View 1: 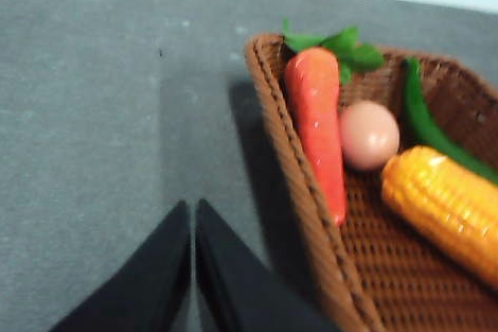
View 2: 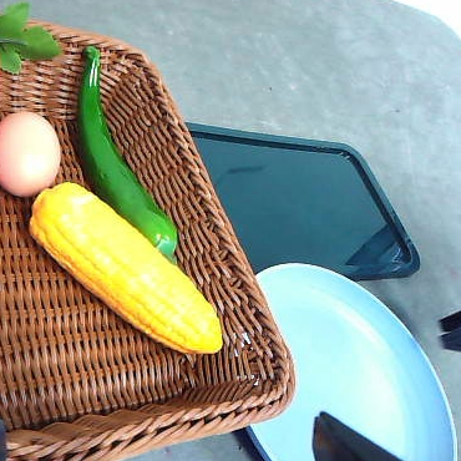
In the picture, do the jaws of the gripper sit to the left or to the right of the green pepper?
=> Right
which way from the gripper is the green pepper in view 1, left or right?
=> Right
